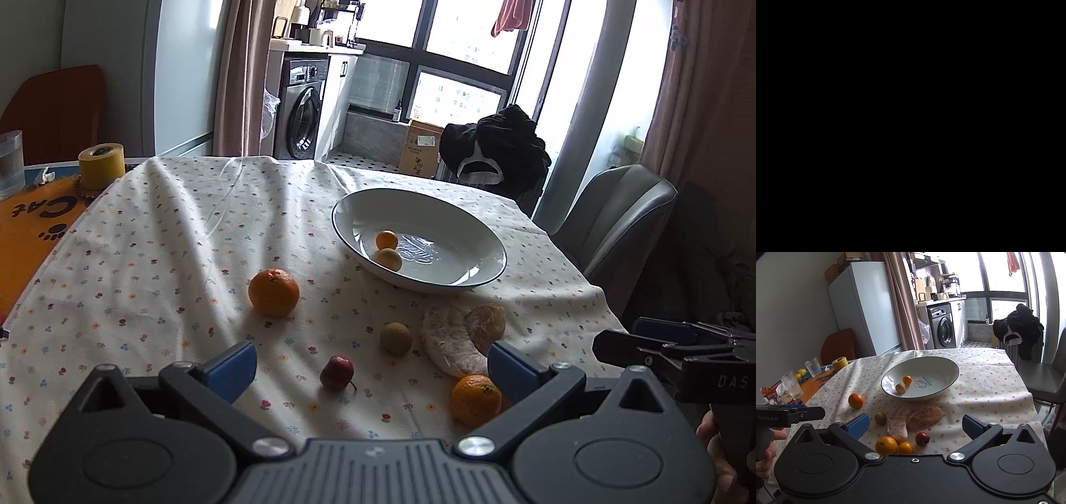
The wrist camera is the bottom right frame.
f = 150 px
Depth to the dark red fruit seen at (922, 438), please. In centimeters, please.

22.8 cm

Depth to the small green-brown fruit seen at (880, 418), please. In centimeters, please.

29.3 cm

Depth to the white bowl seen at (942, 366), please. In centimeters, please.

41.6 cm

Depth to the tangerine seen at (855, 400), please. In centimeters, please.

35.3 cm

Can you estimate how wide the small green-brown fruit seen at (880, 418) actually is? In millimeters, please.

28 mm

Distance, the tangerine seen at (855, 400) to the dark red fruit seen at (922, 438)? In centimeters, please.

21.3 cm

